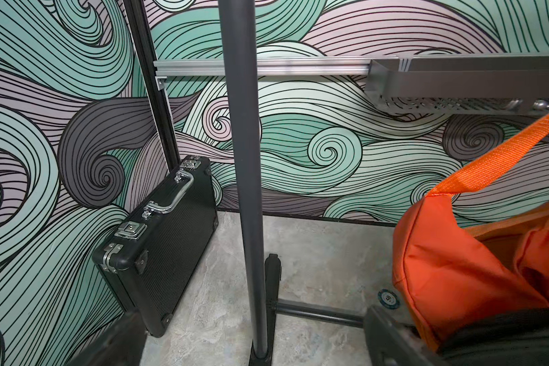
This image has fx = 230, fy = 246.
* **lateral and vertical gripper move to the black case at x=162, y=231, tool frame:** 15.1 cm to the left; 14.4 cm down.
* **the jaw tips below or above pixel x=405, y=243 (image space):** Below.
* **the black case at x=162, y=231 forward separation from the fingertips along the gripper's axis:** 24.0 cm.
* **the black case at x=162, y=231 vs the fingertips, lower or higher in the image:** Higher.
